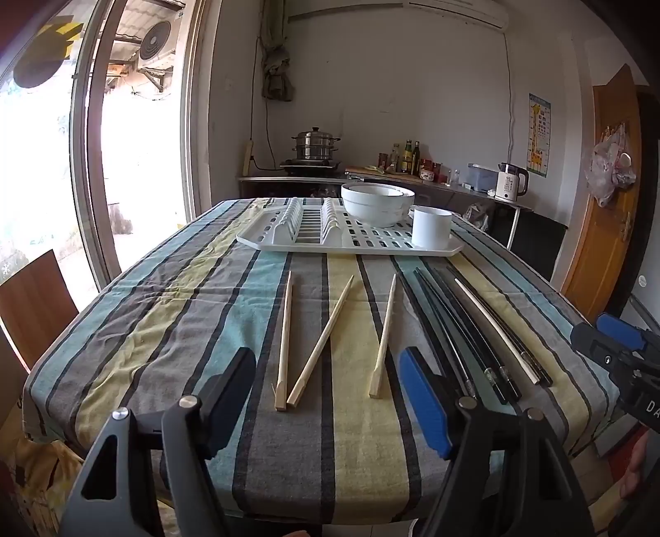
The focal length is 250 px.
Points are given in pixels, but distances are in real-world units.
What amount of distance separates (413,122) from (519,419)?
1.911 m

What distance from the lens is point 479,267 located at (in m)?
0.378

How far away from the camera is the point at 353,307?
0.267 metres

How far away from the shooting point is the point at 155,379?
159mm

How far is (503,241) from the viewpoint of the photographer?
4.766 feet

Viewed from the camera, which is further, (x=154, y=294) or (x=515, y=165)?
(x=515, y=165)

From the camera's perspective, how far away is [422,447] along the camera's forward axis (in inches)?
5.08

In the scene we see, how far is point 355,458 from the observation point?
0.410 feet

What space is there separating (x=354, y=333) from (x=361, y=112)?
1801 mm

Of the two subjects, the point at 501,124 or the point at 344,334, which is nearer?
the point at 344,334

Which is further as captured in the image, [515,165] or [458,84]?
[515,165]

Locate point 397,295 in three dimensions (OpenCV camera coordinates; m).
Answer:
(0.084, 0.014, 0.291)

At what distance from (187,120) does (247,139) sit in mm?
456

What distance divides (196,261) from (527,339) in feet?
1.502

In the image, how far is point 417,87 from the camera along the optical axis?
1318 millimetres

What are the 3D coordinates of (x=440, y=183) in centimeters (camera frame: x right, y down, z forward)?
(74.6, -65.4, 143.8)

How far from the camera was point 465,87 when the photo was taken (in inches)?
47.73
